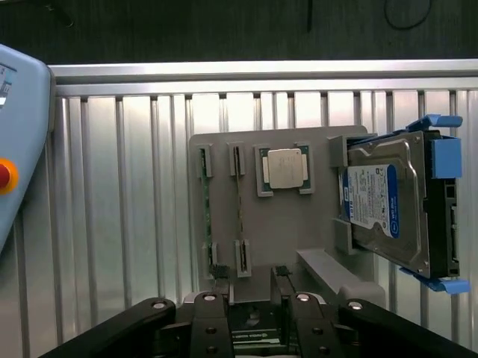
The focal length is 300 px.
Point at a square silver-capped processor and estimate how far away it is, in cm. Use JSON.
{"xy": [286, 168], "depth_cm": 32.5}
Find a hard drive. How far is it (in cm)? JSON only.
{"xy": [399, 205], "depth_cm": 22.2}
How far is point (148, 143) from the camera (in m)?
0.340
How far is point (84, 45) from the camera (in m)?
1.155
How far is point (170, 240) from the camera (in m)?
0.343
